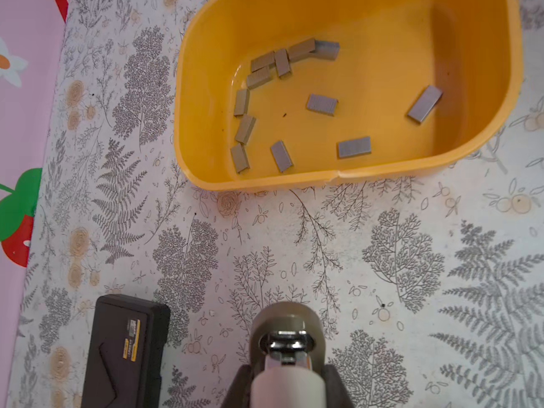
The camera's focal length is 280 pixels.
Please report the distance between the lens and the point at (132, 207). Answer: 36.0 centimetres
Please report the distance between the lens and the point at (535, 68). Answer: 19.7 centimetres
Please report the distance between the lens and the point at (178, 250). Answer: 31.7 centimetres
Please report the distance between the lens and the point at (353, 391). Answer: 21.4 centimetres
